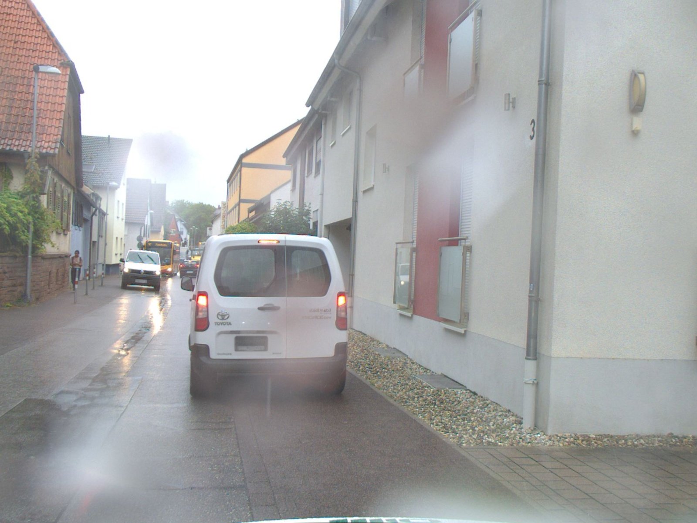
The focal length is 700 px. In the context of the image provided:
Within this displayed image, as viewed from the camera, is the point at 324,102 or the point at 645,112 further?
the point at 324,102

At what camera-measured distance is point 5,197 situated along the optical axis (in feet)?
60.8

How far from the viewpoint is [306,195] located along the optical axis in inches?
1100

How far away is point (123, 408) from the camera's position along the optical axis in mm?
7174

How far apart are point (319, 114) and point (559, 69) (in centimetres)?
1631

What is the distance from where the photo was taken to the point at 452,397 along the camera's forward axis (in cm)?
828

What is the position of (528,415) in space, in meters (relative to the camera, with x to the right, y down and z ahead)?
(1.83, 1.49, 7.14)

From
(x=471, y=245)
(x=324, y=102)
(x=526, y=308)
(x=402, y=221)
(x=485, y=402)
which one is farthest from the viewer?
(x=324, y=102)

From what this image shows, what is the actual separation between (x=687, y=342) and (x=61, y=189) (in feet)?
75.3

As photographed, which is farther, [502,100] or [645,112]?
[502,100]

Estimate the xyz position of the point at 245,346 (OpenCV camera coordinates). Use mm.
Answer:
(-1099, 868, 7546)

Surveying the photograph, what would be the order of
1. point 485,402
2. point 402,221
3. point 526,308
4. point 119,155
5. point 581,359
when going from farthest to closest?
1. point 119,155
2. point 402,221
3. point 485,402
4. point 526,308
5. point 581,359

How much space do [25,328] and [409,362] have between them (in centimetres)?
796

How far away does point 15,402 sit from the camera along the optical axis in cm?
734

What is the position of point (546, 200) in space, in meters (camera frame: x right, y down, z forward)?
(1.92, -0.56, 6.82)

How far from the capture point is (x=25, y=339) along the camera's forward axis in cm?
1235

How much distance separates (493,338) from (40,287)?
1680cm

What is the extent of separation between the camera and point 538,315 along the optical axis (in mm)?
6774

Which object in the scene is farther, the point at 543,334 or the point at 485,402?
the point at 485,402

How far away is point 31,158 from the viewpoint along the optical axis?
811 inches

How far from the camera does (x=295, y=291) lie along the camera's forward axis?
7.70 m

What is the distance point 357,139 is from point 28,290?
10197mm

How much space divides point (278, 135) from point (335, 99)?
124ft
